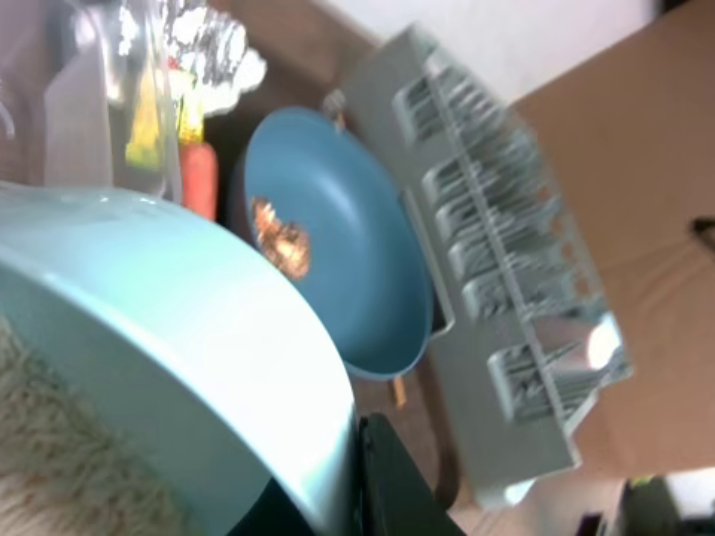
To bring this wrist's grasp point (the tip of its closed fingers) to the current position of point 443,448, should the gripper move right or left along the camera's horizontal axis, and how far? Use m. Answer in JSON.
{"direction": "right", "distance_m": 0.077}

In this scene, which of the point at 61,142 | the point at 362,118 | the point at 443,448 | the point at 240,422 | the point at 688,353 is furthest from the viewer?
the point at 688,353

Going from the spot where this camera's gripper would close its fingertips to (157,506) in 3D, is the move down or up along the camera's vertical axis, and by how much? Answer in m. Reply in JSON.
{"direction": "down", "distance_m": 0.031}

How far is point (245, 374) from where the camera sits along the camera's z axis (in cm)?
7.1

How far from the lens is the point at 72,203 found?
8.0 cm

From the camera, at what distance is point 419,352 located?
36.2cm

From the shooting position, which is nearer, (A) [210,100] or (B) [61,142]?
(B) [61,142]

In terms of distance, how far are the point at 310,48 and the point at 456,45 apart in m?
0.36

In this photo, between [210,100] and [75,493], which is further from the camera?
[210,100]

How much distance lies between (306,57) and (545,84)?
2.393 feet

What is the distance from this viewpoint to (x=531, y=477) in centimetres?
42.0

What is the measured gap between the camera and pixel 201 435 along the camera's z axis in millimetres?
125

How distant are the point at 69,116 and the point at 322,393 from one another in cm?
19.9

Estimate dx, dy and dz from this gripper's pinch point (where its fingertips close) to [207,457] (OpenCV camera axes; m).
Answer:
(-0.037, 0.016, 0.031)

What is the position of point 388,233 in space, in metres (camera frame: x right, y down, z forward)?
(0.027, -0.031, 0.430)

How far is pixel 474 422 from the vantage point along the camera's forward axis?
44.9 cm

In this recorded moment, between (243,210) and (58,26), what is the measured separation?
139mm

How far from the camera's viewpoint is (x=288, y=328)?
0.09 m

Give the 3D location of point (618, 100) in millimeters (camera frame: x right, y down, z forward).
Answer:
(522, -335, 967)

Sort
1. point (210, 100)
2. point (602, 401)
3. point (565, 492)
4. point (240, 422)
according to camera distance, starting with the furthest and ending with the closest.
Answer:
1. point (602, 401)
2. point (565, 492)
3. point (210, 100)
4. point (240, 422)

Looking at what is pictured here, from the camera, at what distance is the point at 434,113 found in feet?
1.61

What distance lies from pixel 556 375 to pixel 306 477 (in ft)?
2.31

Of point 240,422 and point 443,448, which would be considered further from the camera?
point 443,448

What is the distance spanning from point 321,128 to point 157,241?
31.2 cm

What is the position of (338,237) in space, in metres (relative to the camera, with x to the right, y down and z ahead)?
(-0.016, -0.026, 0.414)

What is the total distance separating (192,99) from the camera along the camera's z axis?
1.015 feet

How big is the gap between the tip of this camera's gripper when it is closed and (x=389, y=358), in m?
0.27
